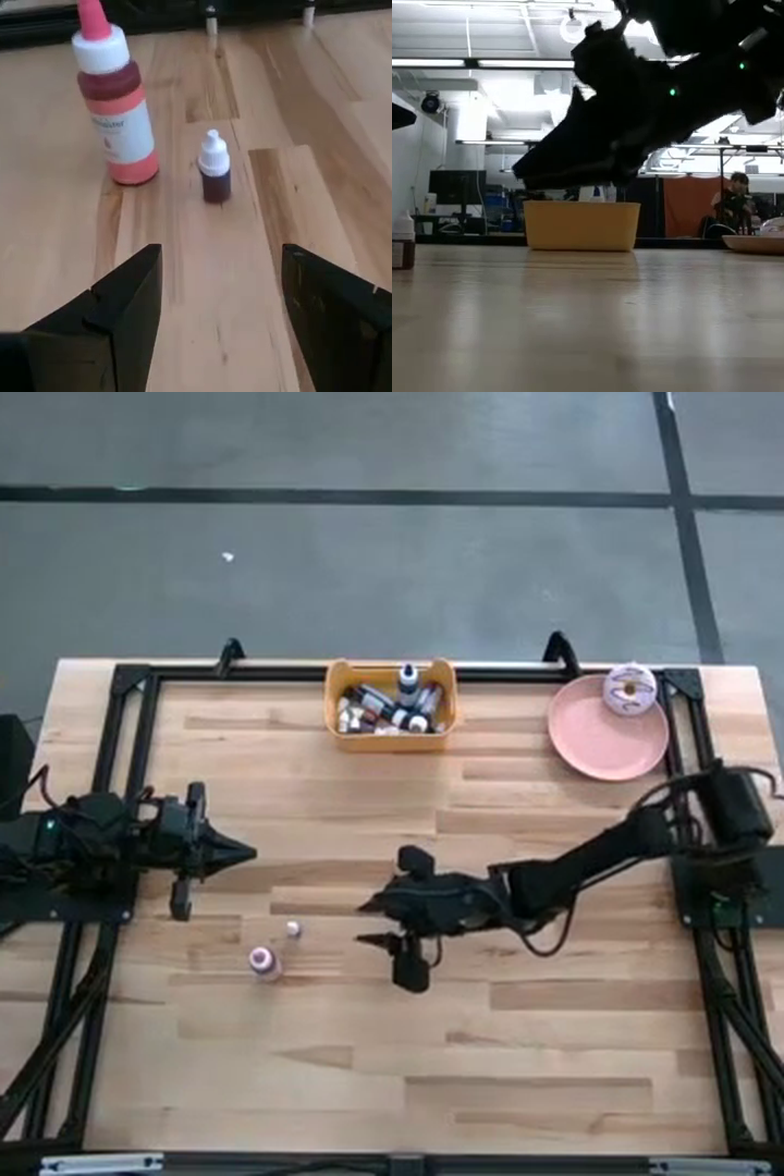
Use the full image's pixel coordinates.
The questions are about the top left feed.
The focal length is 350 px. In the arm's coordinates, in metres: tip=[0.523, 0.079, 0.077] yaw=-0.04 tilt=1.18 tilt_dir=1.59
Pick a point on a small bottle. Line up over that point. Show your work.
Small bottle: at (216, 167)
Where the gripper would land: (236, 354)
Gap right in the image ≈ -0.002 m
Gap up in the image ≈ 0.088 m
Image right, in the arm's axes = (cos(yaw), sin(yaw)) = (cos(-0.04), sin(-0.04)) = (0.999, -0.040)
Image up, in the arm's axes = (-sin(yaw), cos(yaw)) = (0.040, 0.999)
Move = gap right * image right + gap up * image up = -0.002 * (0.999, -0.040) + 0.088 * (0.040, 0.999) = (0.002, 0.088) m
Goal = tip + move = (0.523, 0.079) + (0.002, 0.088) = (0.525, 0.167) m
Length of the move = sqrt(0.002^2 + 0.088^2) = 0.088 m
Lined up to begin with (within 0.02 m)? 0.088 >= 0.02, so no
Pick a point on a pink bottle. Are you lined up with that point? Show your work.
Pink bottle: at (115, 97)
Where the gripper would land: (236, 354)
Gap right in the image ≈ -0.051 m
Gap up in the image ≈ 0.106 m
Image right, in the arm's axes = (cos(yaw), sin(yaw)) = (cos(-0.04), sin(-0.04)) = (0.999, -0.040)
Image up, in the arm's axes = (-sin(yaw), cos(yaw)) = (0.040, 0.999)
Move = gap right * image right + gap up * image up = -0.051 * (0.999, -0.040) + 0.106 * (0.040, 0.999) = (-0.047, 0.108) m
Goal = tip + move = (0.523, 0.079) + (-0.047, 0.108) = (0.476, 0.187) m
Length of the move = sqrt((-0.047)^2 + 0.108^2) = 0.118 m
Lined up (within 0.02 m)? 0.118 >= 0.02, so no
